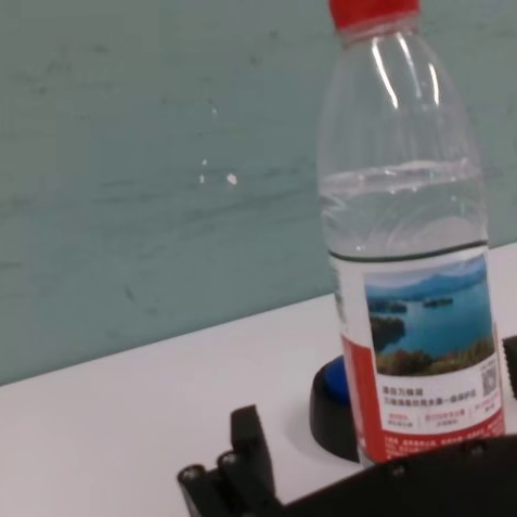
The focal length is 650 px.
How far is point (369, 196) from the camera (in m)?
0.235
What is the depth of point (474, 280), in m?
0.237
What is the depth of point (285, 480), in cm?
33.4
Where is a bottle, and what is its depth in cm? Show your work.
Location: (400, 184)
Edges: (325, 235), (485, 215)
Span in the image = sqrt((485 - 325)^2 + (235 - 215)^2) = 161 px
Physical span ≈ 5.9 cm
Distance from the camera = focal length * physical span / span in the image = 650 * 5.9 / 161 = 23.8 cm
